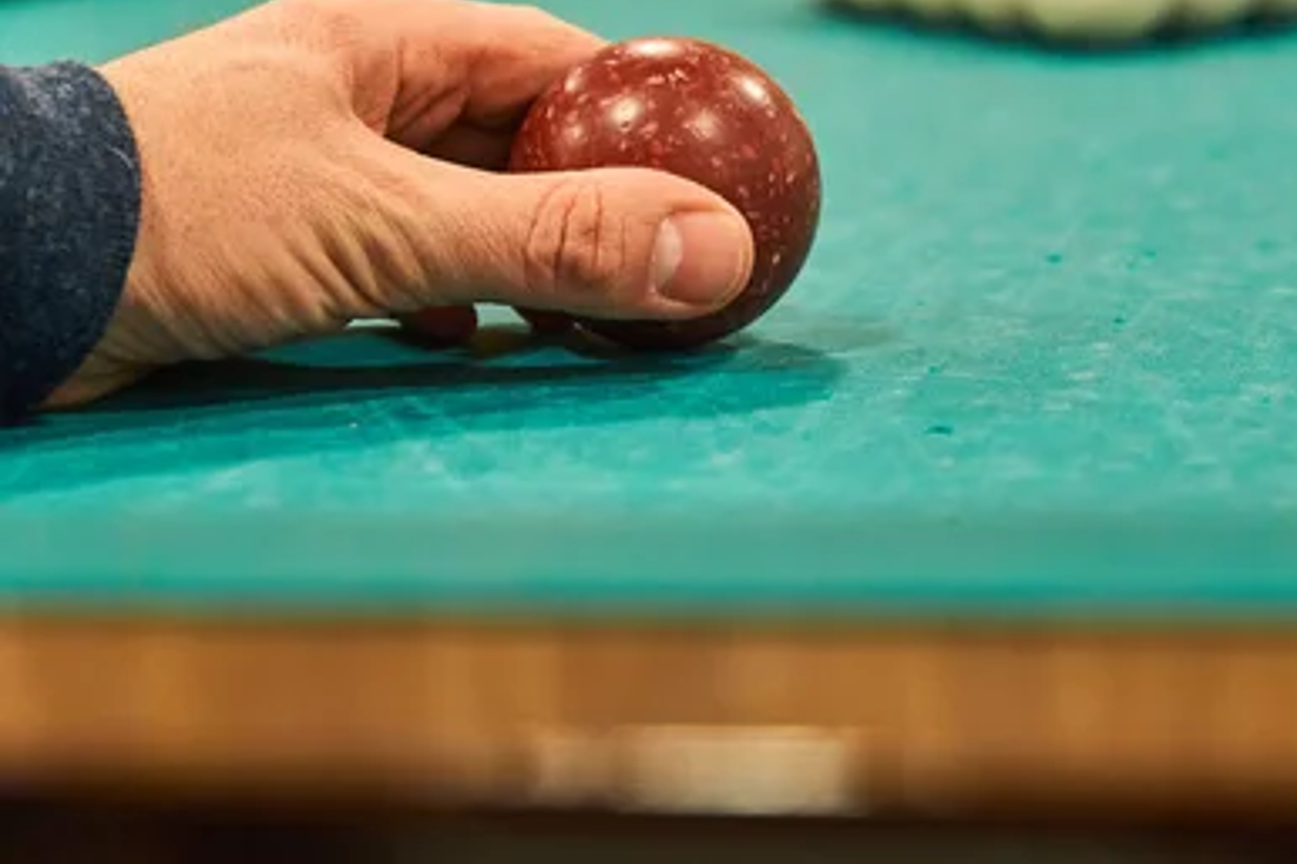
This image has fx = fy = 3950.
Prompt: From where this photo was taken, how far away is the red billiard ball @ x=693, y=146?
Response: approximately 95.6 cm

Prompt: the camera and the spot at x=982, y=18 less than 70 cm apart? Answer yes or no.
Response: no

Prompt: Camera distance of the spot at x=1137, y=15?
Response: approximately 158.5 cm

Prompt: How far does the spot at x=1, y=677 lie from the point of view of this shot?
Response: approximately 67.4 cm

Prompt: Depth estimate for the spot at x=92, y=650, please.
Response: approximately 68.0 cm

